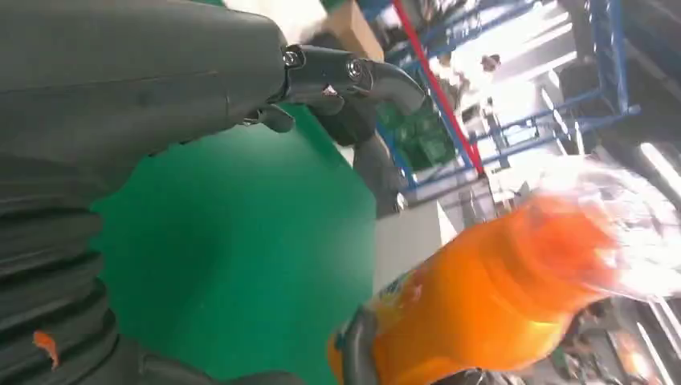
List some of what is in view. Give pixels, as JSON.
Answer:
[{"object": "bottle", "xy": [490, 297]}]

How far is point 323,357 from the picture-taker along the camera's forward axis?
1.828ft

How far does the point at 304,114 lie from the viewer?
0.791 m

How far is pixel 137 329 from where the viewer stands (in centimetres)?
34.8

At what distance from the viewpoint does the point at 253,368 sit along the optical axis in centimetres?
44.4

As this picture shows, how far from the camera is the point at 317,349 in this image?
1.814ft
